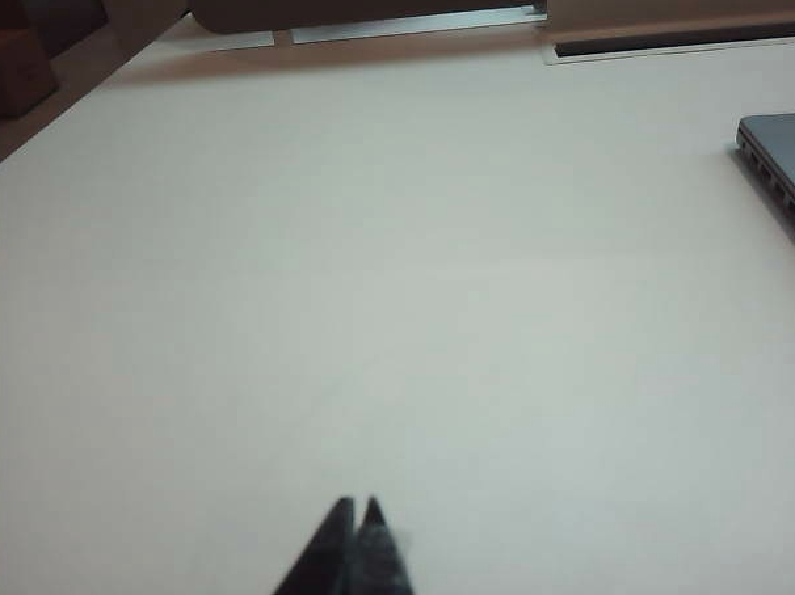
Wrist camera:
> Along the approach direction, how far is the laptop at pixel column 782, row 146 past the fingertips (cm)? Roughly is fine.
31 cm.
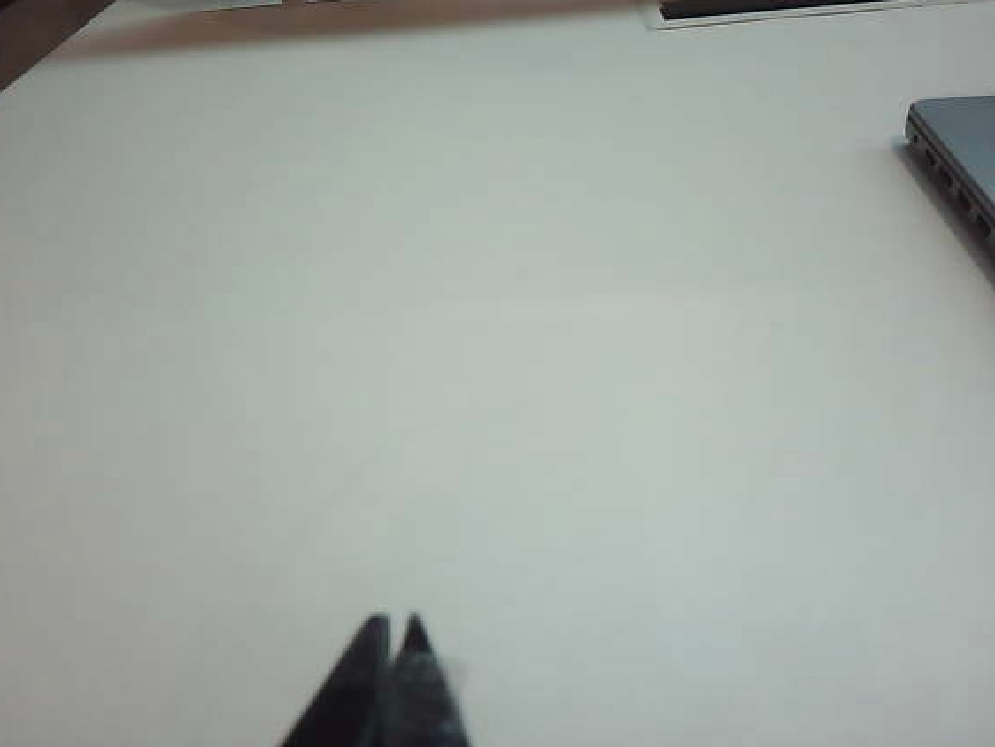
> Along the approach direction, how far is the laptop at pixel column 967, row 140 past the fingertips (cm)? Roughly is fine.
31 cm.
